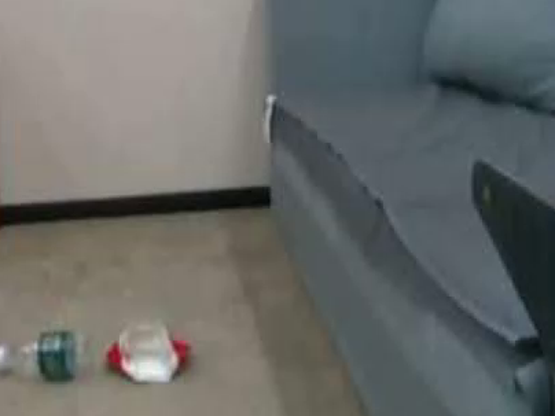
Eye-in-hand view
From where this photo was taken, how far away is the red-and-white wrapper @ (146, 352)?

approximately 121.9 cm

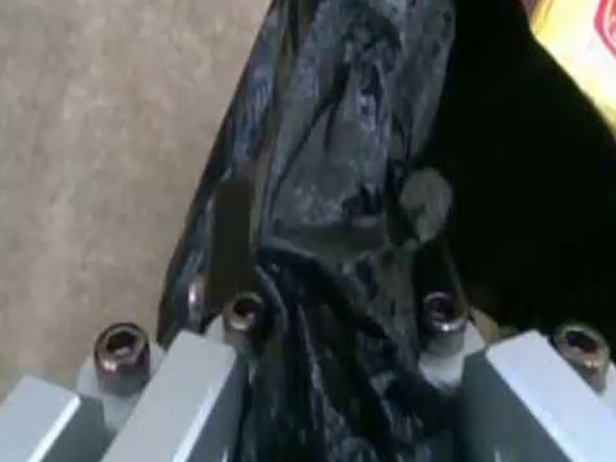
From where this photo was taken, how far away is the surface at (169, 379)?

approximately 8.7 cm

